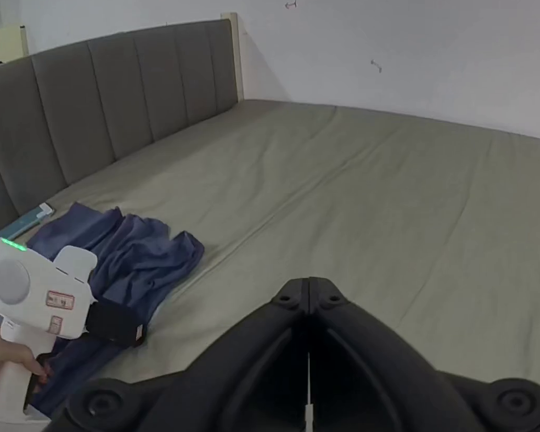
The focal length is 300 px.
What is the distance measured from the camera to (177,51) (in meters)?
0.850

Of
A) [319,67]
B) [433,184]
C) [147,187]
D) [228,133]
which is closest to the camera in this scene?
[433,184]

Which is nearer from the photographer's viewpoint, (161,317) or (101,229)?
(161,317)

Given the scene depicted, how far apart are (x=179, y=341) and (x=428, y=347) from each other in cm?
29.3

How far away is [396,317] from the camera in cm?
33.8

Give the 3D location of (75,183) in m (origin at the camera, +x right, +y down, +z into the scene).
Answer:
(-0.531, -0.063, 0.705)

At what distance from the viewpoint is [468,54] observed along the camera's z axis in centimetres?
69.7

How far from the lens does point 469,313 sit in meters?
0.316

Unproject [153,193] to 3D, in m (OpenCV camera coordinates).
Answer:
(-0.259, -0.042, 0.630)

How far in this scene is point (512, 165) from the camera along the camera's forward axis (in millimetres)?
577

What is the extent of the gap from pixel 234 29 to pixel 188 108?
1.348ft

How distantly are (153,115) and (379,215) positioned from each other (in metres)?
0.741

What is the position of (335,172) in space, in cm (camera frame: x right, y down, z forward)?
(14.4, -9.5, 63.9)

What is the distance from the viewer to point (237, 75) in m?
1.155

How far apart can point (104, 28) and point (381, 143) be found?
1843 millimetres

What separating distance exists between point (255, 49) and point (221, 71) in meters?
0.183

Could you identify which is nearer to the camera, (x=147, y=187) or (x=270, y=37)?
(x=147, y=187)

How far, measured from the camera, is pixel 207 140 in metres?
0.850

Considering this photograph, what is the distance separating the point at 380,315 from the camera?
34.5 centimetres

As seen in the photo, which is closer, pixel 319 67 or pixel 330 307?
pixel 330 307

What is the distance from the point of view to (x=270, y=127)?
2.929 feet

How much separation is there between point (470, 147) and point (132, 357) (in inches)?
34.76

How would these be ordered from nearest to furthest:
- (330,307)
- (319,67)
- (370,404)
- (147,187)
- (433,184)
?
(370,404) → (330,307) → (433,184) → (147,187) → (319,67)
